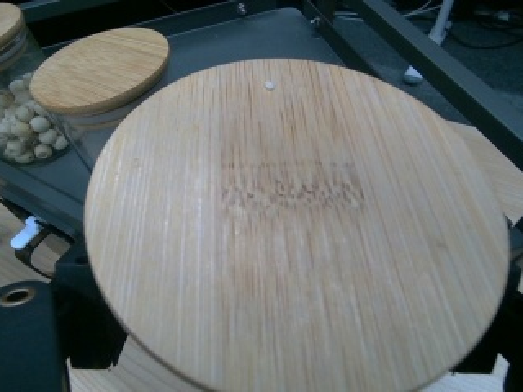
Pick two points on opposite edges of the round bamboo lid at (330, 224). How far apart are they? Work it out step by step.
True size ≈ 8.1 cm
Edges: (85, 224), (505, 224)
Size in pixels = 505 - 85 = 420 px
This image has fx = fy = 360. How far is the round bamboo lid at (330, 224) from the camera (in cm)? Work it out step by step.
Depth = focal length · true size / size in pixels = 360 · 8.1 / 420 = 6.9 cm
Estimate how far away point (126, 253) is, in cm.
6.5
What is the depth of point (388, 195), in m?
0.072
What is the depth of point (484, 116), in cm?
16.2
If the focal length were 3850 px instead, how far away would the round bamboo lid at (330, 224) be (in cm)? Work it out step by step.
Depth = focal length · true size / size in pixels = 3850 · 8.1 / 420 = 74.2 cm
